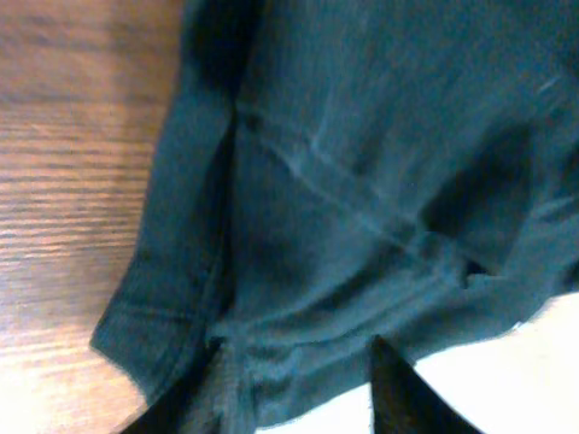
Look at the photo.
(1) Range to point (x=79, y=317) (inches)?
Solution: 3.8
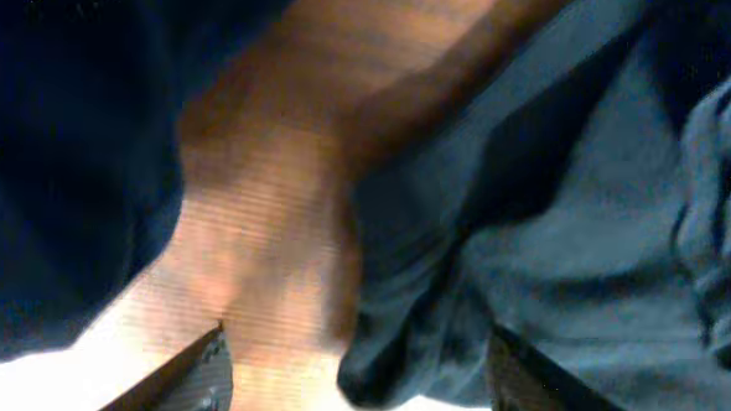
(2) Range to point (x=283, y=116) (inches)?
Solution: 3.1
